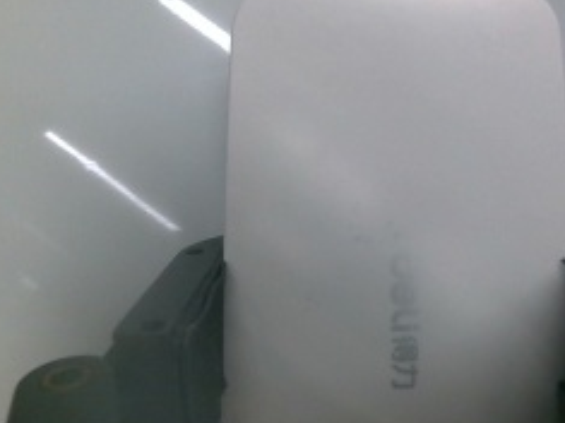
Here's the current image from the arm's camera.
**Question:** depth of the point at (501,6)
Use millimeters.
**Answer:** 90 millimeters

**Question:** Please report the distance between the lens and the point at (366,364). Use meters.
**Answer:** 0.084 meters

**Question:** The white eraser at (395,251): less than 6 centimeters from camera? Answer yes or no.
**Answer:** No

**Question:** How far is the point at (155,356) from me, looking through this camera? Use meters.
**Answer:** 0.070 meters

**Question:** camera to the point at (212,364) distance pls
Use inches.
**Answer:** 3.2 inches

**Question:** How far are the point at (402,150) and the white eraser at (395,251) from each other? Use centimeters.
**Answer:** 1.7 centimeters

